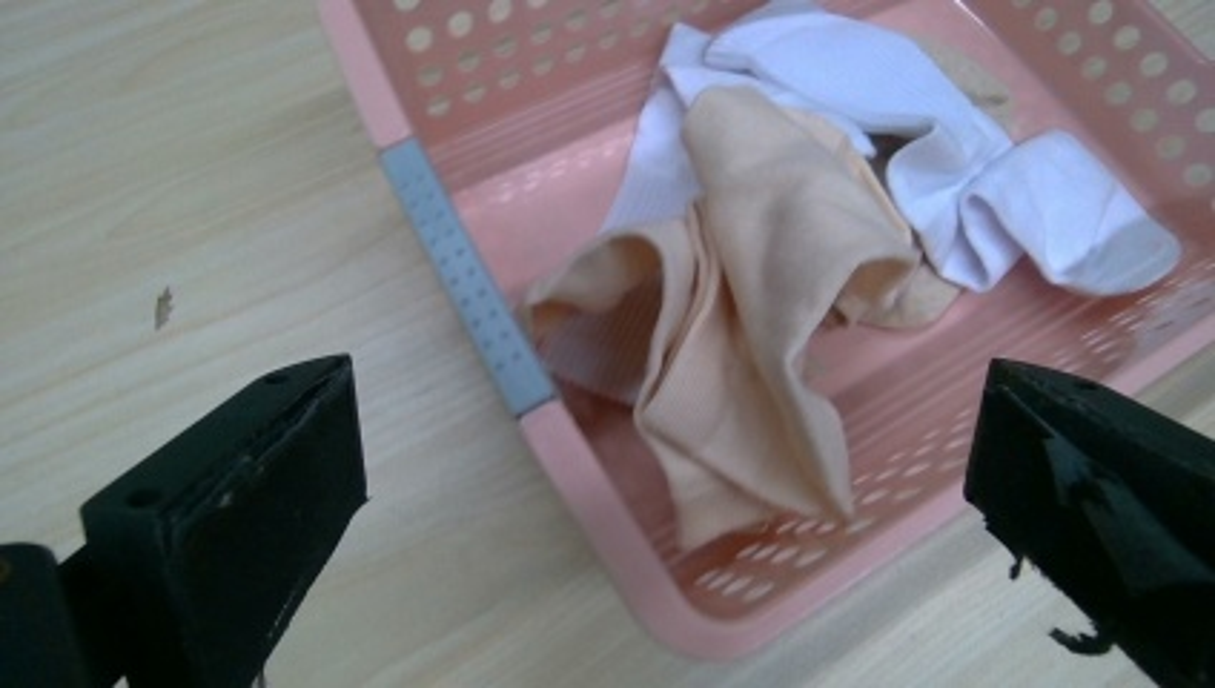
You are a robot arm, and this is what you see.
| width of the grey handle strip in scene | 0.4 in |
| camera depth of the grey handle strip | 5.9 in |
| deeper of the peach cloth located at <760, 328> and the white cloth located at <918, 144> | the white cloth |
